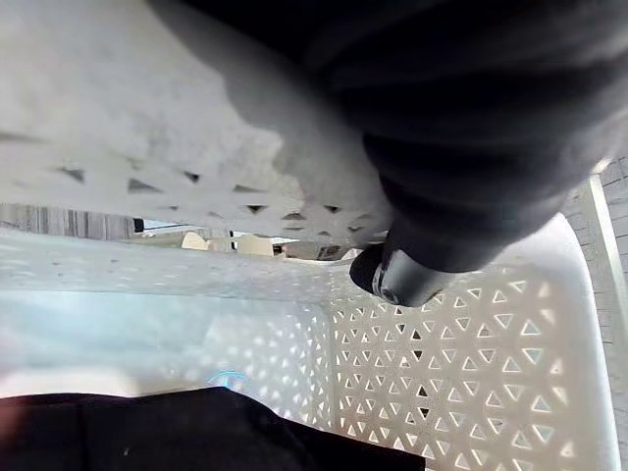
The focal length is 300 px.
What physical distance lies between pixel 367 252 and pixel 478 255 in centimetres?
4.3

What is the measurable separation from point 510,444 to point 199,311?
0.218 metres

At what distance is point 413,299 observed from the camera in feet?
0.328

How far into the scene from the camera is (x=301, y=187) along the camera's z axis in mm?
71

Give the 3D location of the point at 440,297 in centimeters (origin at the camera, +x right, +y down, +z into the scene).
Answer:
(7.6, 3.3, 18.5)

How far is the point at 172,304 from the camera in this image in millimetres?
226

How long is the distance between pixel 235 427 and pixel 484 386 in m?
0.140

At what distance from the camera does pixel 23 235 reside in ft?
0.360

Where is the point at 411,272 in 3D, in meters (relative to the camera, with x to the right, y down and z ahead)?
(0.027, 0.008, 0.087)

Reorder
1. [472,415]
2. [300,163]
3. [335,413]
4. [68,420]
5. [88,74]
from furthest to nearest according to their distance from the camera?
1. [335,413]
2. [472,415]
3. [68,420]
4. [300,163]
5. [88,74]

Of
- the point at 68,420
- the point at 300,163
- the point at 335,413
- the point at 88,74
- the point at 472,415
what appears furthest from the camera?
the point at 335,413

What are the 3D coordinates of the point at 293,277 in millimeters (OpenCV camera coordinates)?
(-18, 22, 207)

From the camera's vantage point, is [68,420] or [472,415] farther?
[472,415]

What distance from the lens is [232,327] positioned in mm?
246

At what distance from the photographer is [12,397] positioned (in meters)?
0.149

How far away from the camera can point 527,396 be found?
14.6 centimetres

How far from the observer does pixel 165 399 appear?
0.541 feet

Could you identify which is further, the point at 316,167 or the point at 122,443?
the point at 122,443

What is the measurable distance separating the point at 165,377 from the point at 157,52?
22.8cm

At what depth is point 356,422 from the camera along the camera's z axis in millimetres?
249

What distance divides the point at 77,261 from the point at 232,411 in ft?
0.367

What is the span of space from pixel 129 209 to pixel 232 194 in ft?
0.080

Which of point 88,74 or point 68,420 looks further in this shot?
point 68,420
